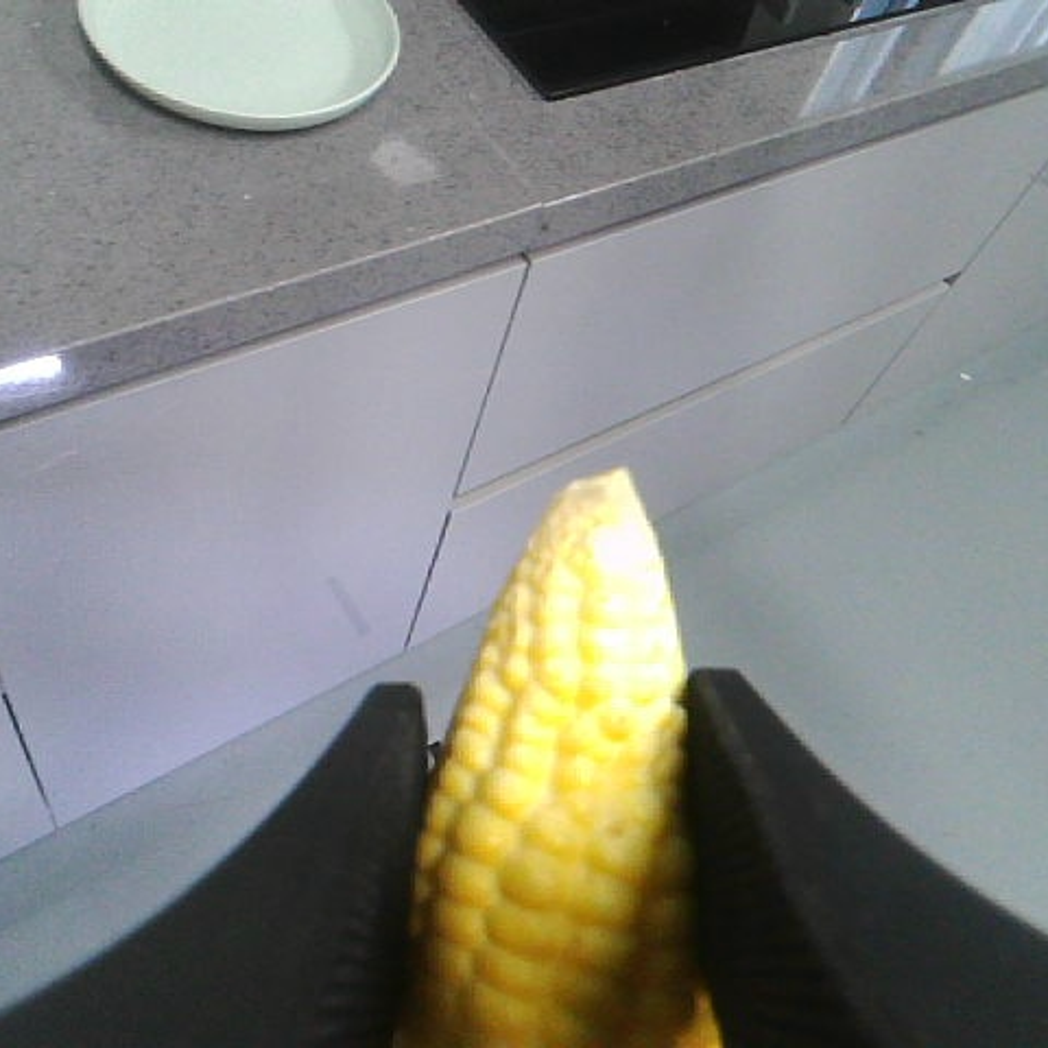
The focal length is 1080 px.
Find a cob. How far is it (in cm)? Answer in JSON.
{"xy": [555, 856], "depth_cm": 8.7}
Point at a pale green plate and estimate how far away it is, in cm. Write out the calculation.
Pixel: (234, 64)
Edge pixels: (112, 65), (394, 65)
Span in pixels = 394 - 112 = 282 px
Physical span: about 17.2 cm
Depth = focal length * physical span / span in pixels = 1080 * 17.2 / 282 = 65.9 cm
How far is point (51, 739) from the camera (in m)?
0.929
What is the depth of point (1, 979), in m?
1.110
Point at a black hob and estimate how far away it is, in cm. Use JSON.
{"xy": [573, 44], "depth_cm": 81.1}
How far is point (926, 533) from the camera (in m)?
1.809
